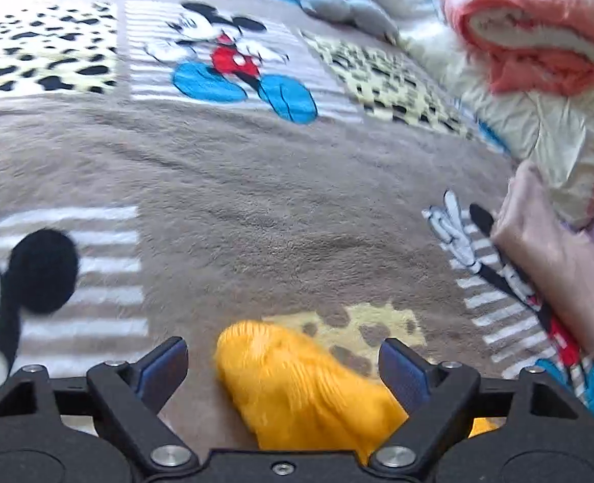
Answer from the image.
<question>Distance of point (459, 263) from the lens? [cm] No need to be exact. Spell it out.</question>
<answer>Thirty-nine centimetres</answer>
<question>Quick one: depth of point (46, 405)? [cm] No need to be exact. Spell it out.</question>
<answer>Six centimetres</answer>
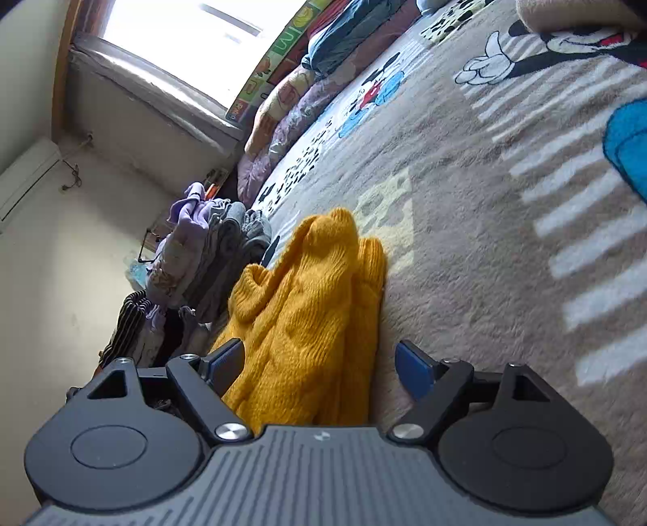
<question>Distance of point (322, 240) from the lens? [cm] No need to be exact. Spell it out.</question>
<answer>Eighteen centimetres</answer>
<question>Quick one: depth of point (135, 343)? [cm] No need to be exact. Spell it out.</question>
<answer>Fifty-seven centimetres</answer>
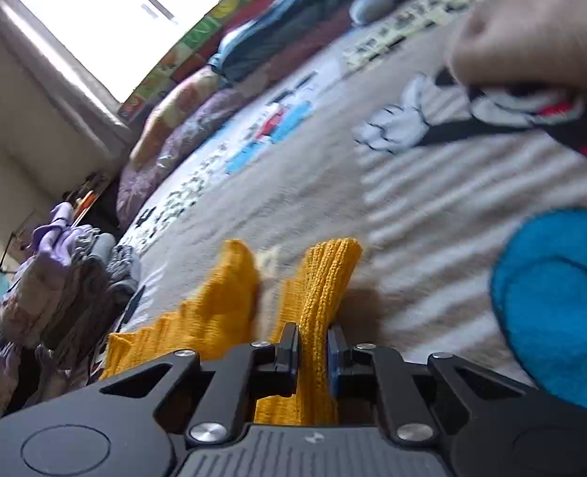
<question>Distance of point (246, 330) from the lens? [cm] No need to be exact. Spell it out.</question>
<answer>Twenty centimetres</answer>
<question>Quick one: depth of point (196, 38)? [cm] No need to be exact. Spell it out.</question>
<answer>One hundred thirty-seven centimetres</answer>
